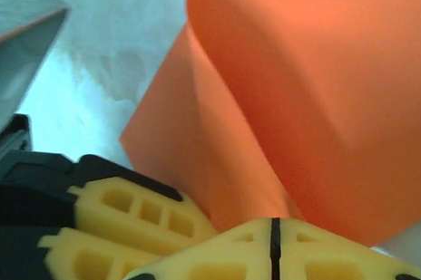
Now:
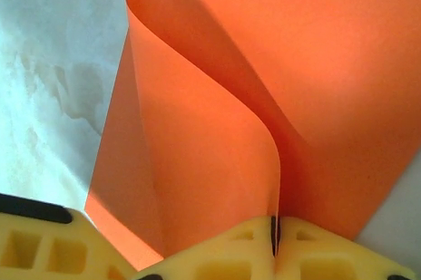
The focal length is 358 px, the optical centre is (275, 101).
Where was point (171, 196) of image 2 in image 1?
[208, 154]
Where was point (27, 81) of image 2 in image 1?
[74, 72]
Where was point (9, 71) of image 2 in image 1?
[58, 65]
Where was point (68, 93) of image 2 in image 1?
[112, 78]
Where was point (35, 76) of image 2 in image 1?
[82, 68]
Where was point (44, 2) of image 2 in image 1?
[91, 0]
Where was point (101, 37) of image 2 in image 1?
[142, 24]
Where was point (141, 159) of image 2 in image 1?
[180, 127]
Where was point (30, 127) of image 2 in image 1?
[77, 115]
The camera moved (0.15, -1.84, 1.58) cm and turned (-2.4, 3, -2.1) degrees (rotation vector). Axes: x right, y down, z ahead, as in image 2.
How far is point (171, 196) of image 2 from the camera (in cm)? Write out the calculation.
Same point in image 1: (208, 154)
Lens distortion: small
With the camera's turn undone = (208, 154) rotated by (2.4, -3, 2.1) degrees = (187, 136)
Disparity in y = 136 - 196 = -60 px
Pixels from centre = 136 - 101 = 35 px
Depth = (focal length * move down - pixels from centre * move ahead) / disparity = (358 * (-1.84) - 35 * 1.58) / (-60) = (-658.72 - 55.3) / (-60) = -714.02 / (-60) = 11.9 cm
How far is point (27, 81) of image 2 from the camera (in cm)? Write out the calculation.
Same point in image 1: (74, 72)
Lens distortion: small
With the camera's turn undone = (74, 72) rotated by (2.4, -3, 2.1) degrees = (49, 48)
Disparity in y = 48 - 81 = -33 px
Pixels from centre = 48 - 101 = -53 px
Depth = (focal length * move down - pixels from centre * move ahead) / disparity = (358 * (-1.84) - (-53) * 1.58) / (-33) = (-658.72 - (-83.74)) / (-33) = -574.98 / (-33) = 17.4 cm
